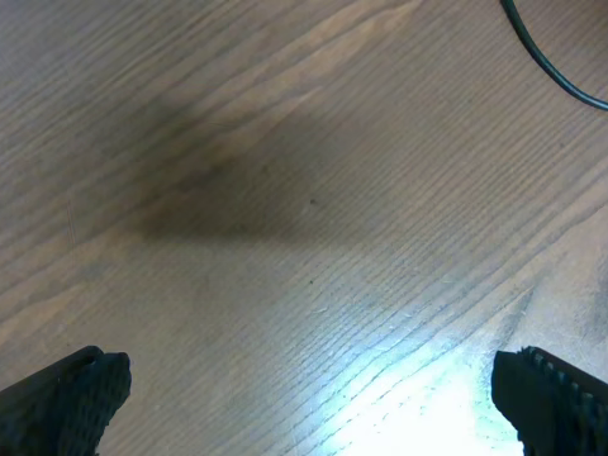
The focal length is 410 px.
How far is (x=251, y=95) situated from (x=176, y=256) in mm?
110

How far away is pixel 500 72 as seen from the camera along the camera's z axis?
0.260 m

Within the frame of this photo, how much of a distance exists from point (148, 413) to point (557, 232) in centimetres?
26.8

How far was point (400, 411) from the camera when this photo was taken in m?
0.238

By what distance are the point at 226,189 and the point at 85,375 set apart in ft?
0.581

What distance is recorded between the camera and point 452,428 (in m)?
0.237

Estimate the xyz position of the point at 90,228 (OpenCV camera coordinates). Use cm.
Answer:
(-13.0, 0.0, 25.2)

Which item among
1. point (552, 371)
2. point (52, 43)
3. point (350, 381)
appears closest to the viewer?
point (552, 371)

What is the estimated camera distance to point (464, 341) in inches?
9.53

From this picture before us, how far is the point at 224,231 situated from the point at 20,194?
129mm

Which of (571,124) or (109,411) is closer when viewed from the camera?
(109,411)

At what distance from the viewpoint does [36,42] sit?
26.7cm

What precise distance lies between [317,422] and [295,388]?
0.023 metres

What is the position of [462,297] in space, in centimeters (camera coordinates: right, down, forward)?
(9.6, 4.2, 24.5)

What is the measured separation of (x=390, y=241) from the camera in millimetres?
249

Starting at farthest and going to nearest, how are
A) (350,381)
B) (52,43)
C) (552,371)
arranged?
1. (52,43)
2. (350,381)
3. (552,371)

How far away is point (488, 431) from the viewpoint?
9.30 inches

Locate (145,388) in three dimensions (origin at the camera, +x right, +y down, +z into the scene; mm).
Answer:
(-93, 94, 241)

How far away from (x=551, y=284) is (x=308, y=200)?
0.157 meters

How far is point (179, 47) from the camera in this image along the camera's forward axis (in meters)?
0.265

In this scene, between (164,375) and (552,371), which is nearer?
(552,371)

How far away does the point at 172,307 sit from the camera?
0.809 feet
